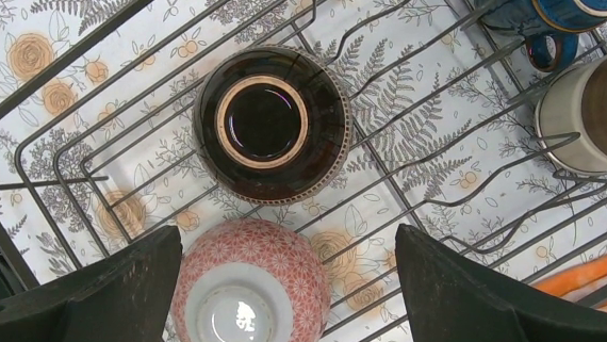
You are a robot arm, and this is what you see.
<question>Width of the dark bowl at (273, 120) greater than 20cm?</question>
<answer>No</answer>
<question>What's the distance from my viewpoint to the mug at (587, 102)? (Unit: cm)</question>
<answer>23.4cm</answer>
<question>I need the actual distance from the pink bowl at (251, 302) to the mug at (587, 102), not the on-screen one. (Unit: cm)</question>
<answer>22.5cm</answer>
